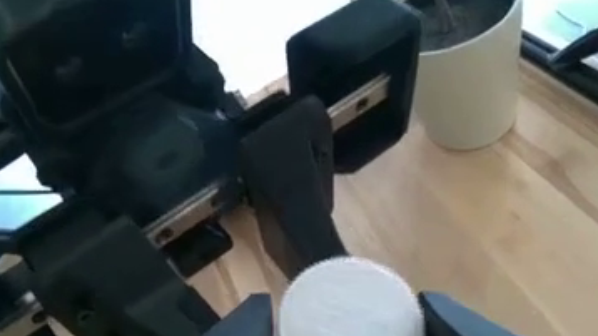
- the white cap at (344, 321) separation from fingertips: 0.3 inches
